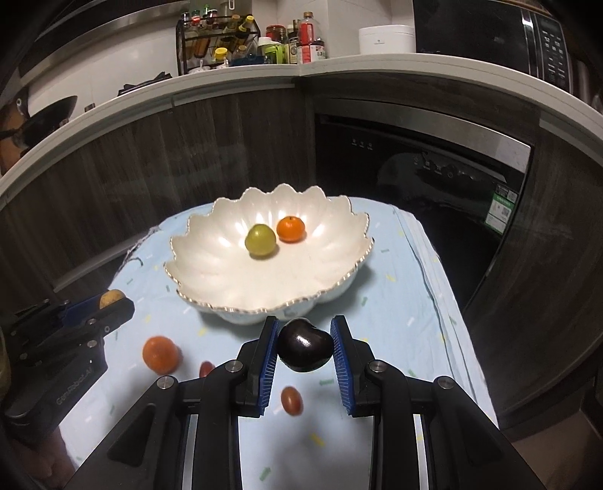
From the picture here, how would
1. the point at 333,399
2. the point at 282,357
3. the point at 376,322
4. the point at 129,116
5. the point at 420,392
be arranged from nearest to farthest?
1. the point at 420,392
2. the point at 282,357
3. the point at 333,399
4. the point at 376,322
5. the point at 129,116

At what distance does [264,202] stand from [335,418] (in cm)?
36.2

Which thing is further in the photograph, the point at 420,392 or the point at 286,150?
the point at 286,150

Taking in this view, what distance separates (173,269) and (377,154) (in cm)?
49.0

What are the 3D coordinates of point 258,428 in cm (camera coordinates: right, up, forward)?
(-4.2, -15.7, 17.3)

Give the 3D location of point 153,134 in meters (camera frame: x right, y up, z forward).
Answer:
(-0.375, 0.315, 0.430)

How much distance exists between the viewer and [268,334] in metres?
0.099

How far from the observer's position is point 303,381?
0.211m

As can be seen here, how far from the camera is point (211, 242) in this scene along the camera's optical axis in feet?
1.211

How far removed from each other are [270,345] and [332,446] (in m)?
0.150

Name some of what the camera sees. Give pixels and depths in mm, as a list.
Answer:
- dark plum (304, 345): 104 mm

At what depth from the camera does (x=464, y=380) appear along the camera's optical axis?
17.8 centimetres

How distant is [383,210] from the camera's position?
43.6 centimetres

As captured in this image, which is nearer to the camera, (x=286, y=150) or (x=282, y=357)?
(x=282, y=357)

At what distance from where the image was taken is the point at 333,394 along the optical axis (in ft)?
0.650

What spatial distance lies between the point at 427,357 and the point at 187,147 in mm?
663

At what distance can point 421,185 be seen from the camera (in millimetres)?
435

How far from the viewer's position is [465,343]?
21.2 centimetres
